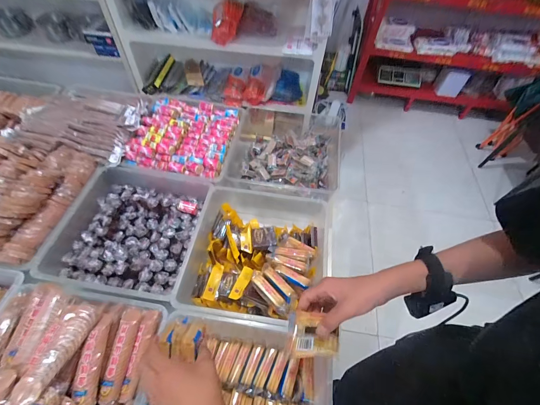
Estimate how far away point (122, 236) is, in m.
0.57
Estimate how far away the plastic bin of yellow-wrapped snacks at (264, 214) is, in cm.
63.3
